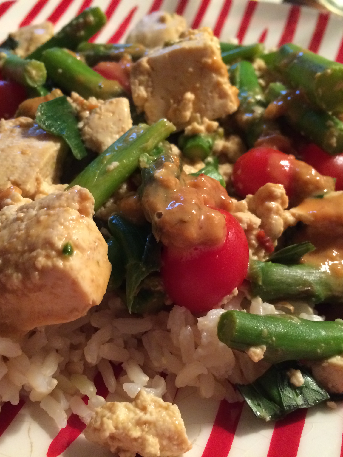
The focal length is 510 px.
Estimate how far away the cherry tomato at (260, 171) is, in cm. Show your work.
Edges: (233, 170), (294, 170)
Physical span ≈ 2.2 cm
Span in pixels = 294 - 233 = 61 px
Depth = focal length × physical span / span in pixels = 510 × 2.2 / 61 = 18.4 cm
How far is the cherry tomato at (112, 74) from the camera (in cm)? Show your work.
Edges: (93, 66), (130, 92)
Physical span ≈ 2.1 cm
Span in pixels = √((130 - 93)² + (92 - 66)²) = 45 px
Depth = focal length × physical span / span in pixels = 510 × 2.1 / 45 = 23.8 cm
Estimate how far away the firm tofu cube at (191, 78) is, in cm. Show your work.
Edges: (133, 101), (225, 65)
Physical span ≈ 4.1 cm
Span in pixels = √((225 - 133)² + (101 - 65)²) = 99 px
Depth = focal length × physical span / span in pixels = 510 × 4.1 / 99 = 21.1 cm
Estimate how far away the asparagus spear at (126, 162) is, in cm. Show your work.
Edges: (173, 124), (94, 206)
Physical span ≈ 3.6 cm
Span in pixels = √((173 - 94)² + (206 - 124)²) = 114 px
Depth = focal length × physical span / span in pixels = 510 × 3.6 / 114 = 16.1 cm
